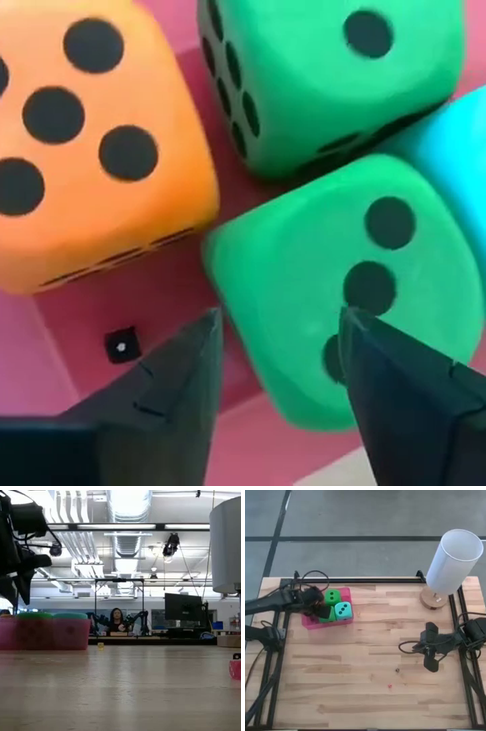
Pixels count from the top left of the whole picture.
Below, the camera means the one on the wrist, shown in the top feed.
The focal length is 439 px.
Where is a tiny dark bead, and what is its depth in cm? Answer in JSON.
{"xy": [119, 347], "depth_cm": 19.9}
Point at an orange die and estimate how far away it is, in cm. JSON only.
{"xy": [57, 142], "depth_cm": 12.1}
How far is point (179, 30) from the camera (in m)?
0.209
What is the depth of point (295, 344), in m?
0.130
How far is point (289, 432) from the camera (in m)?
0.211
